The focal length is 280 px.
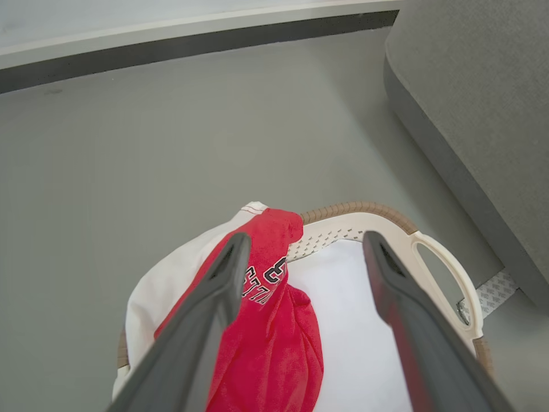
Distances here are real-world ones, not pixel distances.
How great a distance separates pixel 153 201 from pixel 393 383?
40.1 cm

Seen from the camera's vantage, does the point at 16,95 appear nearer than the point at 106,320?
No

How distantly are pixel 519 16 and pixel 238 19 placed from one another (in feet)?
1.423

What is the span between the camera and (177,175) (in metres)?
0.443

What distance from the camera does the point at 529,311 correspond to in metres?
0.411

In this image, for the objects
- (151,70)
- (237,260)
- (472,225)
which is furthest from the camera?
(151,70)

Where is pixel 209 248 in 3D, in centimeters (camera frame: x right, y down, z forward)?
(-5.5, 3.6, 24.1)

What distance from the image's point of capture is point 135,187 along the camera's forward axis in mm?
427

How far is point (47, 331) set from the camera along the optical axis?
33.5cm

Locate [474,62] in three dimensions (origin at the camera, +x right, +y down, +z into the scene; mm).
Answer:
(247, -178, 324)

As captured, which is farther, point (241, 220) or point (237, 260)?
point (241, 220)

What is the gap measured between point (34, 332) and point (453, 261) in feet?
1.537

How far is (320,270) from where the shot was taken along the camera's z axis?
0.352 m

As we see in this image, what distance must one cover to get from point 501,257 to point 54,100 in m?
0.758

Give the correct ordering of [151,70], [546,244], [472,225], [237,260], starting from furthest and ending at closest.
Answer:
[151,70]
[472,225]
[546,244]
[237,260]

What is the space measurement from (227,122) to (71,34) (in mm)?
263

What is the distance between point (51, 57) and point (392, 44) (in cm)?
52.8

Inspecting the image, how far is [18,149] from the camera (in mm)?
435

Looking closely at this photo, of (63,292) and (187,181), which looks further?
(187,181)

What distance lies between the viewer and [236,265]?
89mm

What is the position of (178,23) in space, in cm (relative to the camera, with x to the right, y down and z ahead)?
(-16.1, -30.7, 49.1)

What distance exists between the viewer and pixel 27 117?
0.460 metres

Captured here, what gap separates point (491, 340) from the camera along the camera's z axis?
1.262 ft
